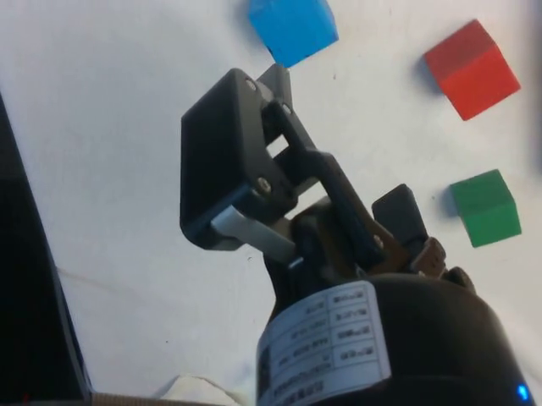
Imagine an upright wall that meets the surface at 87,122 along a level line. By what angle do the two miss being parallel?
about 90 degrees

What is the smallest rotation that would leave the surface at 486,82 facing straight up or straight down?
about 1 degree

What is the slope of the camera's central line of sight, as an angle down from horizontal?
about 49 degrees

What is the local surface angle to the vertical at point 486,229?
about 87 degrees

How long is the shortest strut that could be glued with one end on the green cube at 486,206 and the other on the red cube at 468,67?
about 11.0 centimetres

